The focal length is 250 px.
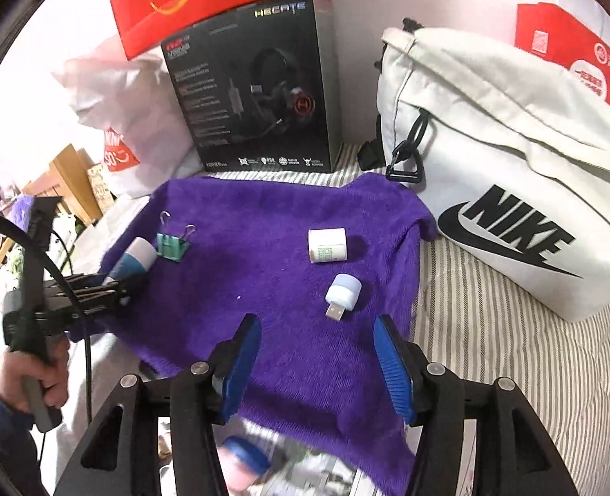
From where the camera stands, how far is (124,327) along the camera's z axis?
0.198m

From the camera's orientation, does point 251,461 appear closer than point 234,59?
Yes

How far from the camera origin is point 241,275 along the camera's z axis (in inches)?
9.11

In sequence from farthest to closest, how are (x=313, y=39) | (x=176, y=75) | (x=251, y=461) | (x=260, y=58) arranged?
(x=176, y=75) → (x=260, y=58) → (x=313, y=39) → (x=251, y=461)

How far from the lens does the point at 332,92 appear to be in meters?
0.266

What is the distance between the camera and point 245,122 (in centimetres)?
29.2

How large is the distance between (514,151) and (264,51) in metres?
0.258

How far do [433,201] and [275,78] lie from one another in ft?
0.697

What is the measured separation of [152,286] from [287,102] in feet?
0.842

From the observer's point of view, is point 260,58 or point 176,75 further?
point 176,75

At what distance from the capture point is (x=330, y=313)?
0.181 metres

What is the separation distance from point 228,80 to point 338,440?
14.03 inches

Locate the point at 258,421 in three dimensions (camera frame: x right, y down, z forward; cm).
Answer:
(-3.4, 11.8, 14.0)

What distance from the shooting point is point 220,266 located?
0.796 feet

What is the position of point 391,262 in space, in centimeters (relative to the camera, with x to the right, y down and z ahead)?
(7.3, 1.2, 20.5)

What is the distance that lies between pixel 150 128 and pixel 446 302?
1.358 ft

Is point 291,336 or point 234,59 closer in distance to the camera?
point 291,336

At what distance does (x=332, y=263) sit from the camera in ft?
0.734

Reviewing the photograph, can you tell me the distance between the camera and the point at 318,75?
22.2 cm

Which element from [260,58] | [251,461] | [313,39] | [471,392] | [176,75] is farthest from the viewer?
[176,75]

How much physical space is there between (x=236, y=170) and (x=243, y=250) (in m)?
0.169

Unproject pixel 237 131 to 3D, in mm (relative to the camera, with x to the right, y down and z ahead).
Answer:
(-93, -156, 305)

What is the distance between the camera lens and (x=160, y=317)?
0.697ft
